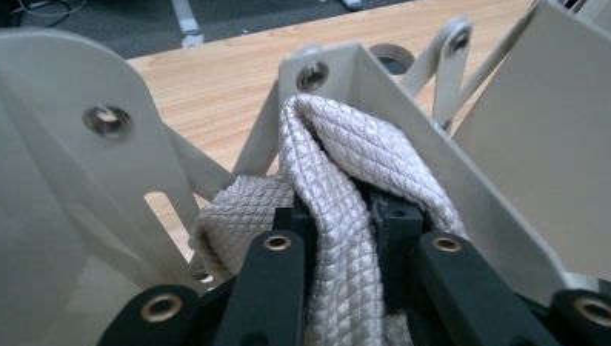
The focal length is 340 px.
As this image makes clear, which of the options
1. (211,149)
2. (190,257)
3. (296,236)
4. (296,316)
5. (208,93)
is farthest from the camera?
(208,93)

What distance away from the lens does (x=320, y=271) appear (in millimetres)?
78

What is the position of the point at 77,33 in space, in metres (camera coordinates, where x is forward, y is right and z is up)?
(1.310, -0.893, 0.550)

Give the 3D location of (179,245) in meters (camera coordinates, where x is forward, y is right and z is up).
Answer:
(0.212, -0.080, -0.046)

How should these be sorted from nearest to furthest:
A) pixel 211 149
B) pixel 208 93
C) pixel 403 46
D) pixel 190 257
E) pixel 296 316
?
pixel 296 316, pixel 190 257, pixel 211 149, pixel 208 93, pixel 403 46

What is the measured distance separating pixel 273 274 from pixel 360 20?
0.36 meters

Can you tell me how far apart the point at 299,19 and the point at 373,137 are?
1.51 metres

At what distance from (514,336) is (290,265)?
3.8 centimetres

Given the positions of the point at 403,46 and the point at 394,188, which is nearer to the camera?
the point at 394,188

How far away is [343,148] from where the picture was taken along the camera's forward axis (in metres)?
0.09

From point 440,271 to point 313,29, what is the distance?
336 millimetres

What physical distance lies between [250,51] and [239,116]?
8.5cm

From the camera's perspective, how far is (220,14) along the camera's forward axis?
4.689 feet

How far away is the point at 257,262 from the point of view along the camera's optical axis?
0.07 m

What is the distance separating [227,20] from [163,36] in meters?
0.27

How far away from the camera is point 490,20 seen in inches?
15.07

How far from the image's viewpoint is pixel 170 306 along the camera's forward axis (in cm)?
6.0

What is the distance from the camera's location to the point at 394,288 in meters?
0.08

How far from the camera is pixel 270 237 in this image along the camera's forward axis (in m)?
0.07

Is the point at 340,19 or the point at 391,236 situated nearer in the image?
the point at 391,236

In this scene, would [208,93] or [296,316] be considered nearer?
[296,316]

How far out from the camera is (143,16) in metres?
1.39

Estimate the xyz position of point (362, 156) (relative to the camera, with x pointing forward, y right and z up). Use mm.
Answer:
(89, 15, 4)
